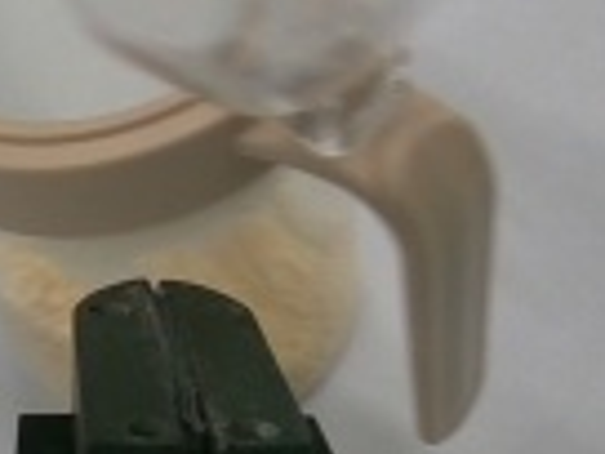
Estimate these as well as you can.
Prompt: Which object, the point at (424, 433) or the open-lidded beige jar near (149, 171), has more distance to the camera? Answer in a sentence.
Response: Ranking the point at (424, 433) and the open-lidded beige jar near (149, 171) by depth, the farther comes out as the point at (424, 433).

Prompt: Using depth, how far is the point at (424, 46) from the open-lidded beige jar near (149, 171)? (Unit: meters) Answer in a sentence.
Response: The segment joining the point at (424, 46) and the open-lidded beige jar near (149, 171) has a length of 0.153 m.

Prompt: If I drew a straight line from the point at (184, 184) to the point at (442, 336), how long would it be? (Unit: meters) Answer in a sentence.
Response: As the crow flies, the point at (184, 184) to the point at (442, 336) is 0.045 m.

